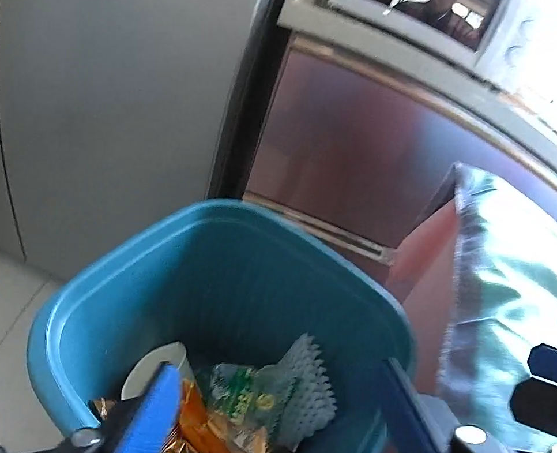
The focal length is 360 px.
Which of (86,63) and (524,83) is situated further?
(524,83)

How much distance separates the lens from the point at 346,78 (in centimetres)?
52.6

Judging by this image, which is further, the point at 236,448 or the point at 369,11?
the point at 369,11

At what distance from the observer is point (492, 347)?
16.2cm

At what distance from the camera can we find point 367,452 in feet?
0.498

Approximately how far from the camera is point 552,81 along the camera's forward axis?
2.135 ft

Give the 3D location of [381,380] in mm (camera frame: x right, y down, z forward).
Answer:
(32, 46, 99)

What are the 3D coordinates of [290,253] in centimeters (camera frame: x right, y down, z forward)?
(0.9, 2.0, 26.2)

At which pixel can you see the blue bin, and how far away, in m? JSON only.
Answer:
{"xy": [135, 306], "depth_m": 0.238}

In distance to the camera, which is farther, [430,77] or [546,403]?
[430,77]

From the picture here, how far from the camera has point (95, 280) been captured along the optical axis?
19.1cm

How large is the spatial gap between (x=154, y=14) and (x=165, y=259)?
39.1 cm

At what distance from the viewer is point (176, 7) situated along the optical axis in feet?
1.362

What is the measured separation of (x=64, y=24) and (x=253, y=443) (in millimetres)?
644

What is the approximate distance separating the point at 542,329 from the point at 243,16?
473 mm

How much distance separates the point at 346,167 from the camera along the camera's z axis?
2.017ft

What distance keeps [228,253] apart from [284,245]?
0.148 ft

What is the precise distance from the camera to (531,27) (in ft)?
1.722
